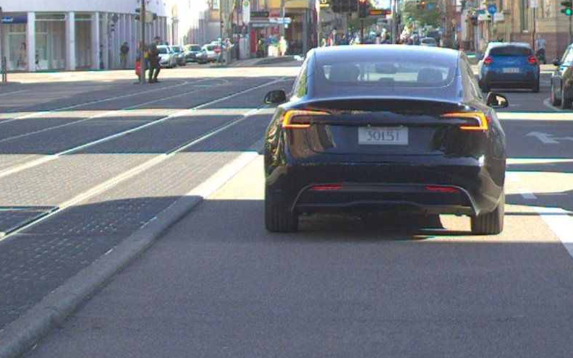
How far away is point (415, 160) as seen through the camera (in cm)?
1773

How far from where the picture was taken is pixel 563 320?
43.6 ft

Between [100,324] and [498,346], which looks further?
[100,324]

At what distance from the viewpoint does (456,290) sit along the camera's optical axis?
1459 centimetres

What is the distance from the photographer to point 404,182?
1777cm

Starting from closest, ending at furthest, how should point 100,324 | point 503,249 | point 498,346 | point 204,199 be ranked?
point 498,346, point 100,324, point 503,249, point 204,199

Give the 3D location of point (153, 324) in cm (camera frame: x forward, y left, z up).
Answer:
(1302, 69, -75)

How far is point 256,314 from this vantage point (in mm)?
13268

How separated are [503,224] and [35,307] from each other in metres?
6.23

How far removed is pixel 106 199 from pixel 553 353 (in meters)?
10.5

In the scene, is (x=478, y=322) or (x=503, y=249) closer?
(x=478, y=322)

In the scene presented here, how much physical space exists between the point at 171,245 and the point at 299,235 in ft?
4.04

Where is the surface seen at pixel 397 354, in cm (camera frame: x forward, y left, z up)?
(1167, -52, -82)

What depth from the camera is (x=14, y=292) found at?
13658 mm

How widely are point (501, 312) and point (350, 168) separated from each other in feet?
13.9

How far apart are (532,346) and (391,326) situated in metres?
1.07

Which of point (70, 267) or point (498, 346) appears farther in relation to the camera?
point (70, 267)

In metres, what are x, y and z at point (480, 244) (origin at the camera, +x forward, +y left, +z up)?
(17.83, -1.40, -0.47)

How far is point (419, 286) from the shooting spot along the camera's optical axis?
14.8 meters

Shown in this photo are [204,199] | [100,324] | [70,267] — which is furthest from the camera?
[204,199]

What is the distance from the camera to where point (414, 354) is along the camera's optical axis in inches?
461

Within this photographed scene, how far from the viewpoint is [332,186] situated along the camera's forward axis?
1783 cm

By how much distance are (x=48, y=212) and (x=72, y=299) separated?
22.0ft
